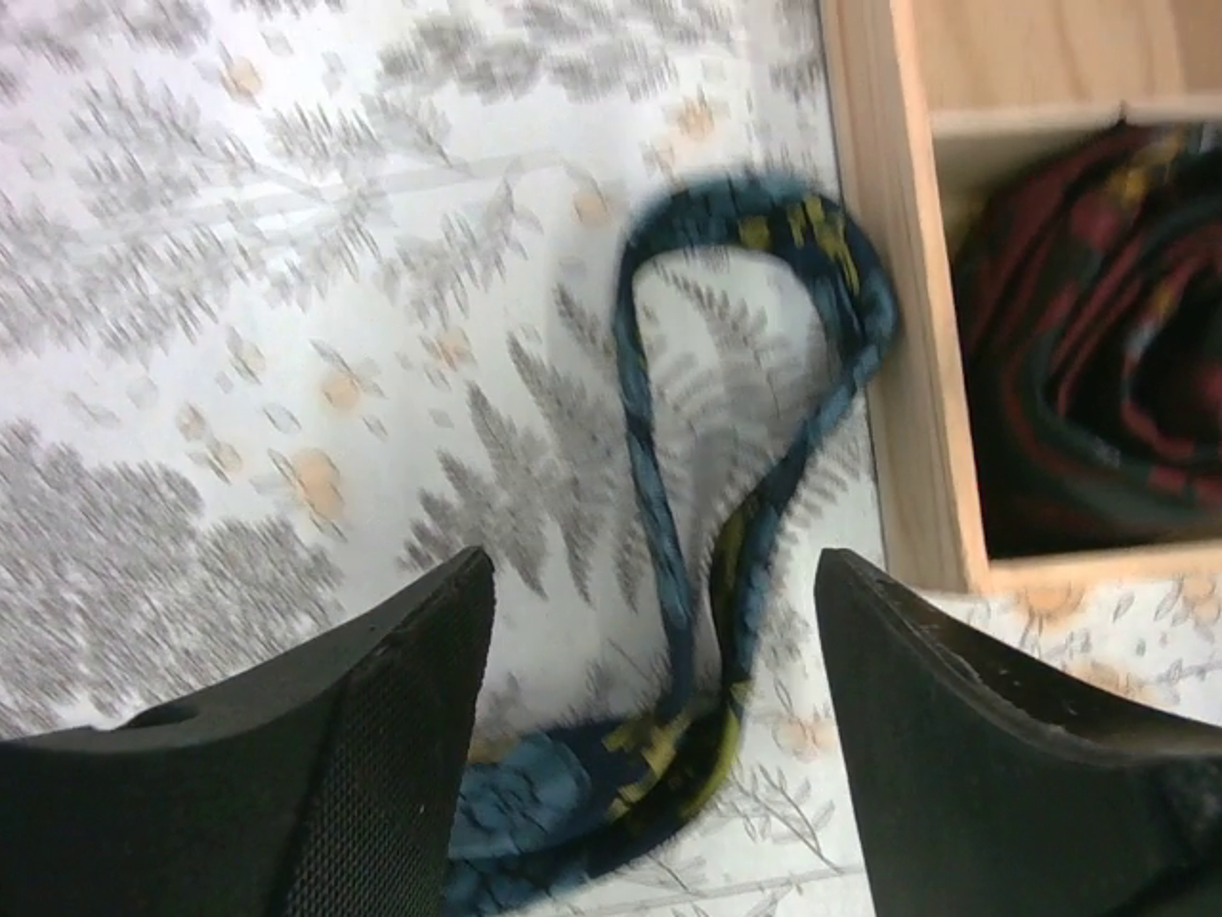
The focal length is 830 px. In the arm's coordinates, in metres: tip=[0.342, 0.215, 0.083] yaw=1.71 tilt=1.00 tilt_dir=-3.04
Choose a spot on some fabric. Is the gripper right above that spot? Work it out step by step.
Fabric: at (1138, 304)
Going straight down, the gripper lands at: (642, 571)
Gap right in the picture ≈ 0.104 m
Gap up in the picture ≈ 0.057 m
Picture right, in the arm's axes = (cos(yaw), sin(yaw)) = (cos(1.71), sin(1.71)) = (-0.139, 0.990)
Picture up, in the arm's axes = (-sin(yaw), cos(yaw)) = (-0.990, -0.139)
Move = gap right × picture right + gap up × picture up = 0.104 × (-0.139, 0.990) + 0.057 × (-0.990, -0.139) = (-0.071, 0.095) m
New position = tip + move = (0.342, 0.215) + (-0.071, 0.095) = (0.271, 0.310) m
Length of the move = √((-0.071)² + 0.095²) = 0.119 m
Lined up (within 0.02 m)? 0.119 ≥ 0.02, so no
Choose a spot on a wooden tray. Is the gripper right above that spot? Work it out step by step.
Wooden tray: at (976, 81)
Going straight down, the gripper lands at: (642, 571)
Gap right in the picture ≈ 0.100 m
Gap up in the picture ≈ 0.147 m
Picture right, in the arm's axes = (cos(yaw), sin(yaw)) = (cos(1.71), sin(1.71)) = (-0.139, 0.990)
Picture up, in the arm's axes = (-sin(yaw), cos(yaw)) = (-0.990, -0.139)
Move = gap right × picture right + gap up × picture up = 0.100 × (-0.139, 0.990) + 0.147 × (-0.990, -0.139) = (-0.159, 0.079) m
New position = tip + move = (0.342, 0.215) + (-0.159, 0.079) = (0.183, 0.294) m
Length of the move = √((-0.159)² + 0.079²) = 0.178 m
Lined up (within 0.02 m)? 0.178 ≥ 0.02, so no
